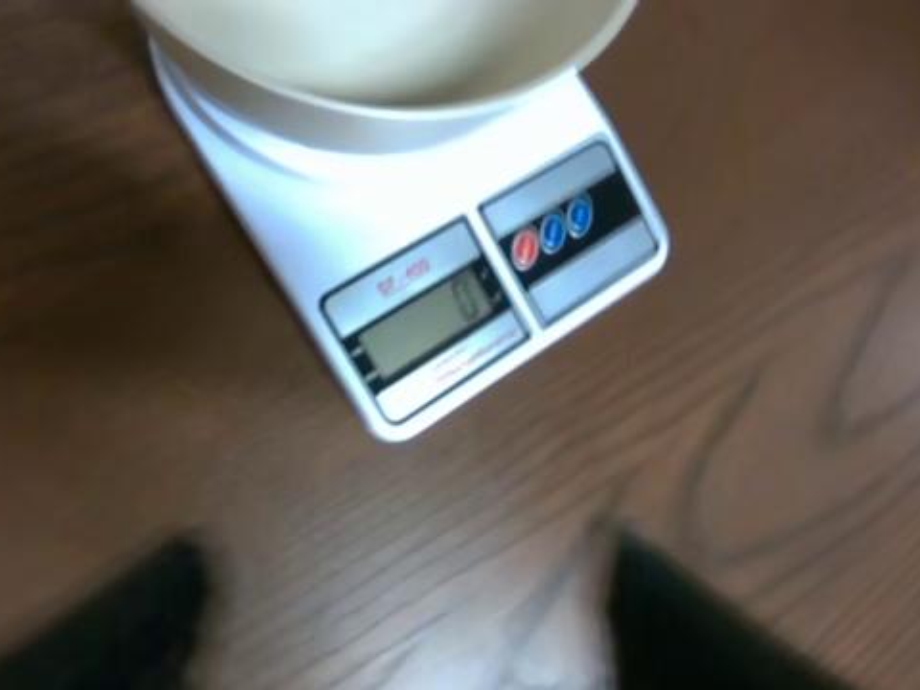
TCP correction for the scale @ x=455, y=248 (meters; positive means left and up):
-0.017, 0.001
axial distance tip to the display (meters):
0.141
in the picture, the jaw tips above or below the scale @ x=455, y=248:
below
